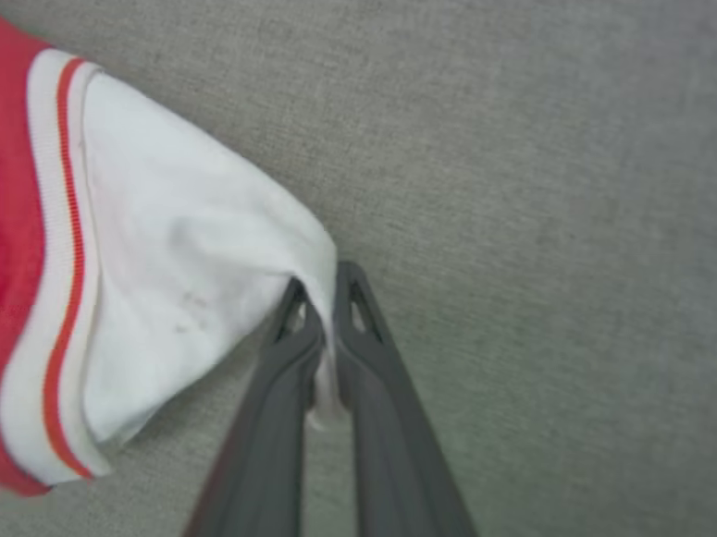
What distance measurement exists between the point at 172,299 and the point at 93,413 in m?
0.04

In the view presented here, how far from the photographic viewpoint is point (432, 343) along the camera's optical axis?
0.453ft

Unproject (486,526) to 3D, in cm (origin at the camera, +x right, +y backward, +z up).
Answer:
(3.6, -13.3, -7.3)

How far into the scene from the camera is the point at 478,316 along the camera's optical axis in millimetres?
139

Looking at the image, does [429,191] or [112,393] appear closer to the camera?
[112,393]

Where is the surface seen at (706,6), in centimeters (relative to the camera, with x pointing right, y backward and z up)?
(12.1, -15.7, 9.1)

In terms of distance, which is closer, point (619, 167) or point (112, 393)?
point (112, 393)

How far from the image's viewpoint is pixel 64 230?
0.13 meters

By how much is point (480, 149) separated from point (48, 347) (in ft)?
0.47

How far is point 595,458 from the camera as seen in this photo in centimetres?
13.4

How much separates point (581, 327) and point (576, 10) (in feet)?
0.35

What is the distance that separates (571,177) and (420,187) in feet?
0.15

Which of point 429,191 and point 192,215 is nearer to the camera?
point 192,215

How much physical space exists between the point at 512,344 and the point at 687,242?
0.06m

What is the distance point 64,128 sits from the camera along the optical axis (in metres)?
0.13

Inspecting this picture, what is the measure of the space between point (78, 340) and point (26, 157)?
59 mm

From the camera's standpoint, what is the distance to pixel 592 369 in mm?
137

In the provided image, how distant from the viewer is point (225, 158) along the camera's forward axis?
121mm

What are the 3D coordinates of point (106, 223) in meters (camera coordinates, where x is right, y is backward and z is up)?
(-0.074, -0.126, 0.013)

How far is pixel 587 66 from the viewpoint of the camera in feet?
0.50

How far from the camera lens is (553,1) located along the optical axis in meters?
0.16
